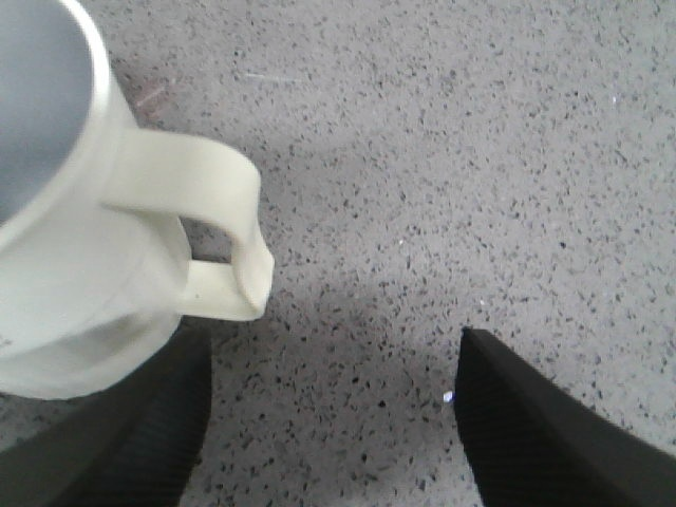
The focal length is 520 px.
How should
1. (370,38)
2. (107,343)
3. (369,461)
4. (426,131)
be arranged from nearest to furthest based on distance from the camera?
(107,343) → (369,461) → (426,131) → (370,38)

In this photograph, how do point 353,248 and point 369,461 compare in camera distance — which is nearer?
point 369,461

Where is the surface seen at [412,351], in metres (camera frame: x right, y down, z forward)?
(0.027, 0.038, 0.179)

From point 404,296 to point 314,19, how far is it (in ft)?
0.457

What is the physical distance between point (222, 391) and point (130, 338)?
3.8 centimetres

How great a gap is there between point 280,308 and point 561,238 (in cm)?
11.0

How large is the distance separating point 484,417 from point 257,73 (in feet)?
0.585

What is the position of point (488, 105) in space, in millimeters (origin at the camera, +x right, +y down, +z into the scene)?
(66, -59, 225)

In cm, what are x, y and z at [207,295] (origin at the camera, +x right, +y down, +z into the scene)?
(-4.1, 1.8, 16.9)

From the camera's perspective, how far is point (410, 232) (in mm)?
198

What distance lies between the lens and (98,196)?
100 millimetres

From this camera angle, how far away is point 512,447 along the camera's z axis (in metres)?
0.088

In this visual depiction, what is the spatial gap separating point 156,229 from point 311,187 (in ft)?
0.268

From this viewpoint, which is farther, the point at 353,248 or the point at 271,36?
the point at 271,36

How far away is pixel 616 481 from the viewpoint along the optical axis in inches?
2.44

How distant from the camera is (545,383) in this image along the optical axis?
0.295 ft

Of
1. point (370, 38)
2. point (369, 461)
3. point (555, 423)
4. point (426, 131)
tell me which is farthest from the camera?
point (370, 38)

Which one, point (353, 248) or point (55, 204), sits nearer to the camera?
point (55, 204)

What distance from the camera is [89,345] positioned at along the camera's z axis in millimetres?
133

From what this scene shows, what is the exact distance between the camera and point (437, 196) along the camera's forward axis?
0.672ft

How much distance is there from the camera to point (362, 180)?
0.679ft

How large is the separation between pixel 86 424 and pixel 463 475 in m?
0.125

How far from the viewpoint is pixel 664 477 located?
63mm
